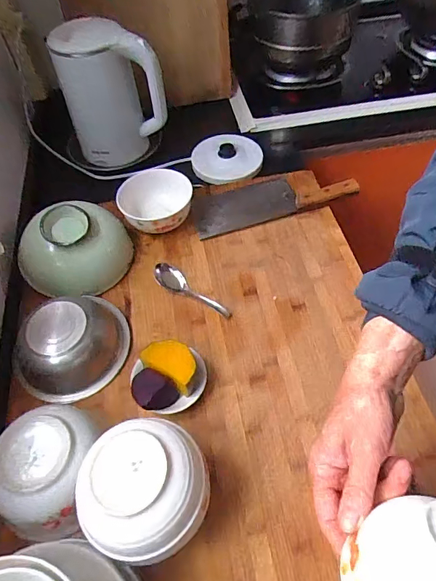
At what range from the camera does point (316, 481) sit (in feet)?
1.109

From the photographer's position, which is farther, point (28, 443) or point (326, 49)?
point (326, 49)

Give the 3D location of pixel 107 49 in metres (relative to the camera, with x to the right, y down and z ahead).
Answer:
(-0.187, -0.406, 0.698)

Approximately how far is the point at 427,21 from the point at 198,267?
931 mm

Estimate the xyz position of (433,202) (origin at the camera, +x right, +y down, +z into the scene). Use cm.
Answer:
(18.2, -7.5, 35.0)

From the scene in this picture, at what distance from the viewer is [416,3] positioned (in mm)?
1063

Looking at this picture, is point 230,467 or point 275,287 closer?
point 230,467

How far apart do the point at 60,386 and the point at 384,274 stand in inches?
16.64

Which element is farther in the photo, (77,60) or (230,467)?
(77,60)

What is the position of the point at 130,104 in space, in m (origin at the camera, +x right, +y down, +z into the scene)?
(-0.169, -0.359, 0.798)

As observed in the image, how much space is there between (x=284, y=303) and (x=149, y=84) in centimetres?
49.1

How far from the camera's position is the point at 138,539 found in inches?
14.01

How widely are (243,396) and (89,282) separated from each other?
0.985ft

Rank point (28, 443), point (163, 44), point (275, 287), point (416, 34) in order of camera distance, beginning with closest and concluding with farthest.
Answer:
point (28, 443), point (275, 287), point (163, 44), point (416, 34)

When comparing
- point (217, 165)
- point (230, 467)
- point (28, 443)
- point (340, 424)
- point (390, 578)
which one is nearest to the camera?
point (390, 578)

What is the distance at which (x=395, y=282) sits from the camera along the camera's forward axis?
0.350 metres

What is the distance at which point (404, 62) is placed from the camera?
3.518ft

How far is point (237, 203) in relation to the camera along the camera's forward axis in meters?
0.750

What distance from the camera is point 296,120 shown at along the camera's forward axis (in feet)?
2.994

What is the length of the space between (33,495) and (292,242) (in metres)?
0.506

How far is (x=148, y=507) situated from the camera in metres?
0.355

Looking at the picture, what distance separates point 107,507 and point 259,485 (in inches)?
7.45

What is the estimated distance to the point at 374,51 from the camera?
43.15 inches
